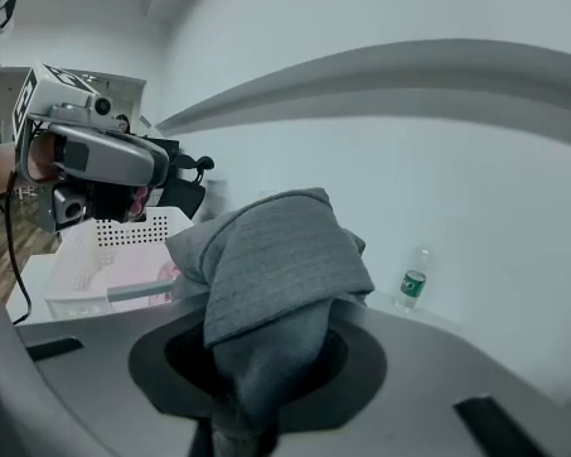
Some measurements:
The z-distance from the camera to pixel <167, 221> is 49 centimeters.
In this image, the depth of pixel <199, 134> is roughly 139 centimeters.
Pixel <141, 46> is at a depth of 142 centimeters.
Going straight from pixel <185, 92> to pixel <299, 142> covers 118 centimeters.
